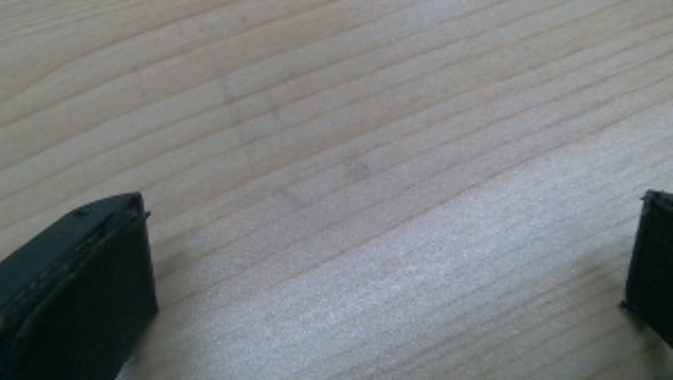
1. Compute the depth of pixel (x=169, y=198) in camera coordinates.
10.7 centimetres.
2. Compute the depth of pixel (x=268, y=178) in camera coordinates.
10.9 centimetres.
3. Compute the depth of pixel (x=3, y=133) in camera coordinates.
11.5 centimetres.
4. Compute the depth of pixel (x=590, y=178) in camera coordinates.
10.8 centimetres.
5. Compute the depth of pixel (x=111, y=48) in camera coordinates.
12.6 centimetres.
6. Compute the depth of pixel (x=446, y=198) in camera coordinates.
10.6 centimetres.
